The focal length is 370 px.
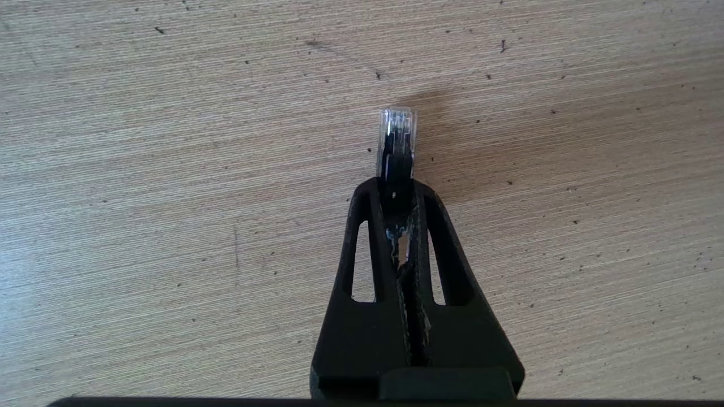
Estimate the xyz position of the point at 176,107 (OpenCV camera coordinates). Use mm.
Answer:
(-59, -32, 115)

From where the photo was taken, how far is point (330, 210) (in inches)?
5.24

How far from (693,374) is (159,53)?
27.9 cm

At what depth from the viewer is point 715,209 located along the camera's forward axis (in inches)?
6.20

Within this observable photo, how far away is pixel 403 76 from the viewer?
0.399ft

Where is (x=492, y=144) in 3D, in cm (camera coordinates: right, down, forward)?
(4.8, -2.4, 13.5)

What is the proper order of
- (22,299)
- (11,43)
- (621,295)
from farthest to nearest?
(621,295) > (22,299) > (11,43)

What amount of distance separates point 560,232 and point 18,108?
196mm

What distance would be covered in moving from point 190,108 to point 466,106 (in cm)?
9.3

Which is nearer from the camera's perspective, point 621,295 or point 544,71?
point 544,71

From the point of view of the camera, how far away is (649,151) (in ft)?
0.47

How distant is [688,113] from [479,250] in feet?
0.32

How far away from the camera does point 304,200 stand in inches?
5.13

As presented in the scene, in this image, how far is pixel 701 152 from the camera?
147 millimetres

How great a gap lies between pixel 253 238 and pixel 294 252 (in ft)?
0.05

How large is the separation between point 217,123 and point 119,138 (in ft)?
0.10

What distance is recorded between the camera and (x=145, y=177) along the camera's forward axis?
120mm

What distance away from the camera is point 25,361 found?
13.4 centimetres

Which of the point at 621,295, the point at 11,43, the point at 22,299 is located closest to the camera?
the point at 11,43

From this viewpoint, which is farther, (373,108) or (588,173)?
(588,173)

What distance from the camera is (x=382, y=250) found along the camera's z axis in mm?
99

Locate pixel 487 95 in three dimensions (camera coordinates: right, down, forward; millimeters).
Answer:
(44, -40, 128)
